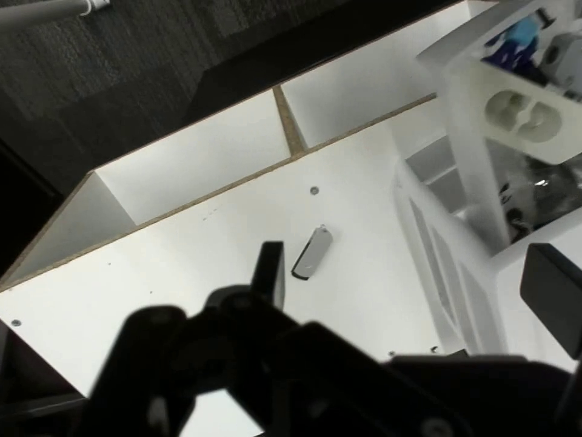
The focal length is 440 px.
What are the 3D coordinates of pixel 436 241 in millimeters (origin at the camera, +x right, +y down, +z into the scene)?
(107, 17, 321)

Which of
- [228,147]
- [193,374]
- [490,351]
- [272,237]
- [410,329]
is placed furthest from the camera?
[228,147]

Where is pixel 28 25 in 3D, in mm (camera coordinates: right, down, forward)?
(-415, -307, 746)

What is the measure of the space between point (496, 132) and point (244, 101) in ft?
1.504

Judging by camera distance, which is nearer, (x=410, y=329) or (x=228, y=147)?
(x=410, y=329)

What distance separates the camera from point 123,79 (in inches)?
42.69

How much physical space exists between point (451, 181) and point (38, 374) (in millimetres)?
1338

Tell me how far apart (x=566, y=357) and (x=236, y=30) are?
0.991 m

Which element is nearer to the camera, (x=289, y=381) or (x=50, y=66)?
(x=289, y=381)

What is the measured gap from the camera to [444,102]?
0.219 metres

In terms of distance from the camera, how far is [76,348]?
443 millimetres

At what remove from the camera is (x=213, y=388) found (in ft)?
0.382

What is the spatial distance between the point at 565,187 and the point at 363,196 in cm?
17.3

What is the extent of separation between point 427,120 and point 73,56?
959 mm

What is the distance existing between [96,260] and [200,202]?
107mm

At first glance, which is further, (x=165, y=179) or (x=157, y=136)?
(x=157, y=136)

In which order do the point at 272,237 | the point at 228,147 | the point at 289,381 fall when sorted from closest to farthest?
the point at 289,381, the point at 272,237, the point at 228,147

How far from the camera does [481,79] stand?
22.6 cm

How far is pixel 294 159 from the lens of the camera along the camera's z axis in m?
0.375

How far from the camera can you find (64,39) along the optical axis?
103.6cm

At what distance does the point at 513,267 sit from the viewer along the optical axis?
231 millimetres

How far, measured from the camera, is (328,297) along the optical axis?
0.441m

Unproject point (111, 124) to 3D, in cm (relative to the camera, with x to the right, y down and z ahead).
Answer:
(-43.8, -23.0, 113.3)
